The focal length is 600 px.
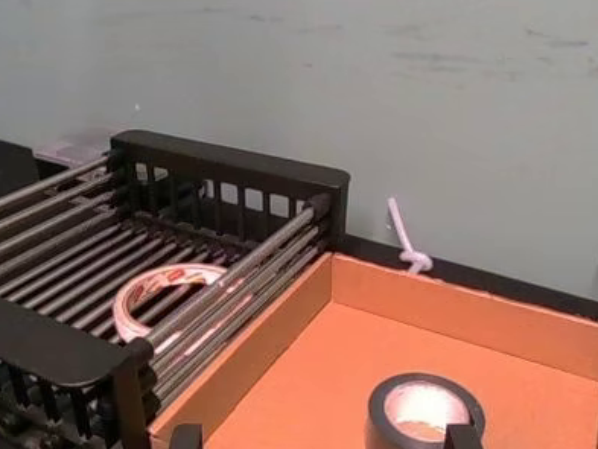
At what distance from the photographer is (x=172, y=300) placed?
0.42m

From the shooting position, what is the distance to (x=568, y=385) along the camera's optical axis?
0.36m

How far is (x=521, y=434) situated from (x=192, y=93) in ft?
1.41

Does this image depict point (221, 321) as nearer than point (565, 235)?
Yes

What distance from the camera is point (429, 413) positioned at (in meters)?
0.32

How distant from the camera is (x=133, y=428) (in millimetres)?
259

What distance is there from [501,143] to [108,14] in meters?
0.41

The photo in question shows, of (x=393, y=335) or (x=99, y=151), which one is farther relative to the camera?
(x=99, y=151)

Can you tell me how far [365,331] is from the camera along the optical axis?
0.41m

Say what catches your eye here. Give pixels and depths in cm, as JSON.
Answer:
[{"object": "white tape", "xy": [149, 294], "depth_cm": 42.4}, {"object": "brown box", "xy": [317, 408], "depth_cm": 33.9}]

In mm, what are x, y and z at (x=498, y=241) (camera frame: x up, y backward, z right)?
(-14, -482, 161)

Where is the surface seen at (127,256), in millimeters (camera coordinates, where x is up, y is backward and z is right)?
(-26, -486, -139)

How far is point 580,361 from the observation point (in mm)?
362

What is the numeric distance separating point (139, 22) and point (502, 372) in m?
0.46

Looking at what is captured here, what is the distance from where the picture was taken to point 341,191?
1.376 ft

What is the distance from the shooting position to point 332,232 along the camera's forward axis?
42.8 cm

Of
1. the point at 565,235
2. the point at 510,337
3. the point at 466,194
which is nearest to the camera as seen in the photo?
the point at 510,337

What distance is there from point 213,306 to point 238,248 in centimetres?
16.1
